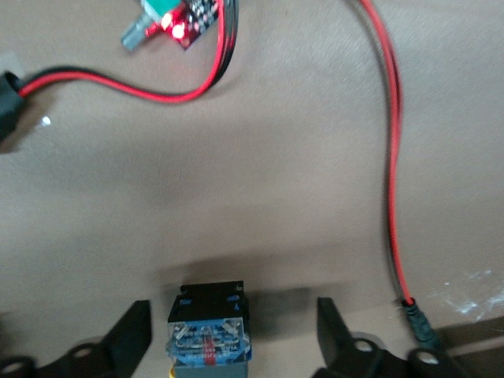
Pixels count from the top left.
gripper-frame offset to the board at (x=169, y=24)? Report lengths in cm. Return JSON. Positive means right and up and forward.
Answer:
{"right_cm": -2.1, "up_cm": 12.9, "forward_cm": -4.1}
